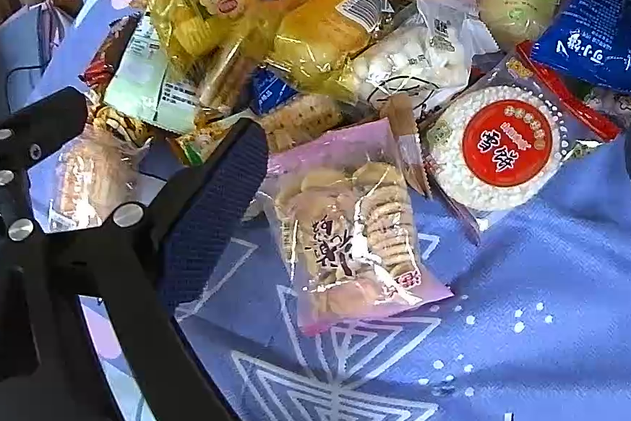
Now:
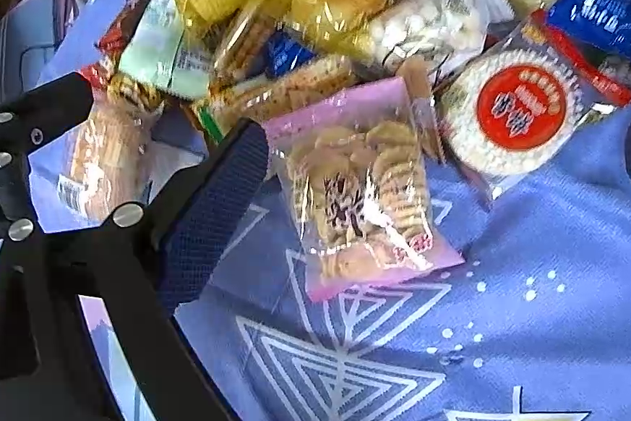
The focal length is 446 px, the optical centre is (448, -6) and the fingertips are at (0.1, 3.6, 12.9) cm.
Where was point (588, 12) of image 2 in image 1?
[574, 45]
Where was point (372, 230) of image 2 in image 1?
[361, 268]
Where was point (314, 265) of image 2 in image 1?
[305, 300]
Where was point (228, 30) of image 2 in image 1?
[212, 64]
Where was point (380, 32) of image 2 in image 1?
[364, 71]
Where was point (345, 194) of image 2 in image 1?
[334, 235]
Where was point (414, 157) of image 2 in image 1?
[400, 197]
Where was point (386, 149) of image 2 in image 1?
[372, 190]
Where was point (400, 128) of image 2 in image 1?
[385, 168]
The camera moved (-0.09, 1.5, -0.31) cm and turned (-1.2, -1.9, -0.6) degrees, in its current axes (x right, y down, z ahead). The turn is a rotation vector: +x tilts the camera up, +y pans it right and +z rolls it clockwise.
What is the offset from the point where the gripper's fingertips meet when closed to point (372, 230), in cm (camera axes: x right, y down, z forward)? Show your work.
Match in image 1: (361, 268)
Lens distortion: too large to triangulate
Depth by eye ≈ 18.5 cm
Right of the camera ≈ -3.5 cm
Down from the camera ≈ 11.0 cm
From the fingertips = (right, down, depth) - fingertips = (-3.5, 11.0, 18.5) - (0.1, 3.6, 12.9) = (-3.6, 7.4, 5.6) cm
Is that point where the fingertips would close? no
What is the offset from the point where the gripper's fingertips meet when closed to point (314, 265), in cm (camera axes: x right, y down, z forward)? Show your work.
Match in image 1: (305, 300)
Lens distortion: too large to triangulate
Depth by eye ≈ 17.9 cm
Right of the camera ≈ -6.5 cm
Down from the camera ≈ 13.0 cm
From the fingertips = (right, down, depth) - fingertips = (-6.5, 13.0, 17.9) - (0.1, 3.6, 12.9) = (-6.6, 9.4, 5.0) cm
Is that point where the fingertips would close? no
